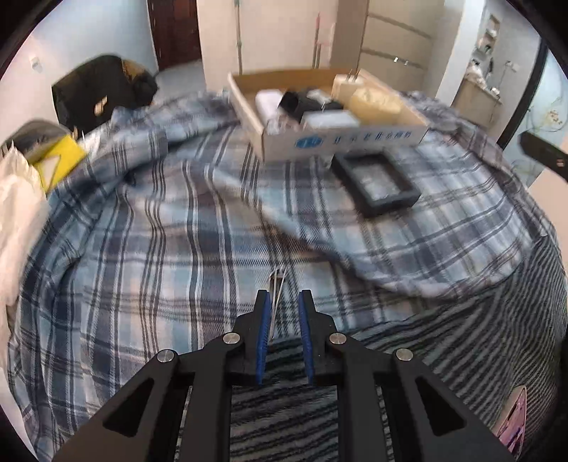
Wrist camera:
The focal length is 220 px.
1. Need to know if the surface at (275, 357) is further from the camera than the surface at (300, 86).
No.
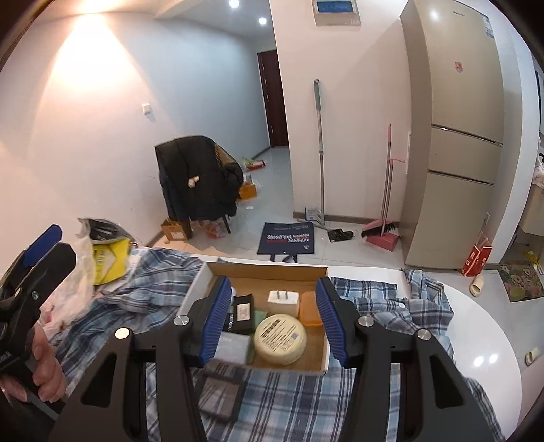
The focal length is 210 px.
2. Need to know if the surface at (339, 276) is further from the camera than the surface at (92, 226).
No.
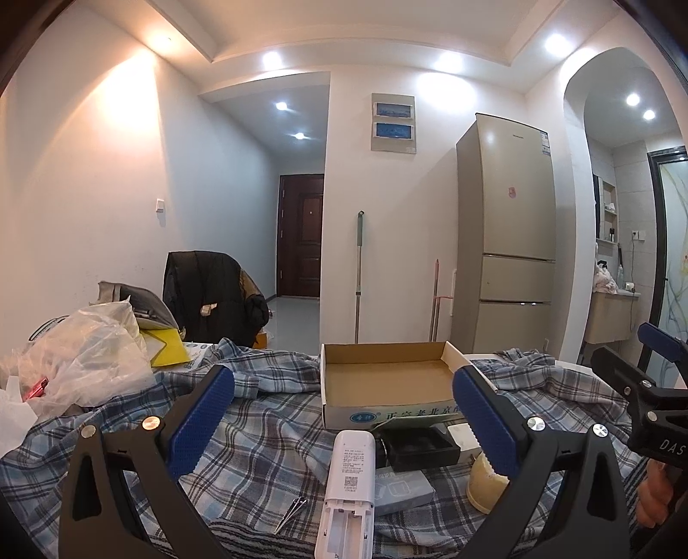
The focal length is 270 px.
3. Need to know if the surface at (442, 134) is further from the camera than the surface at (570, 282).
Yes.
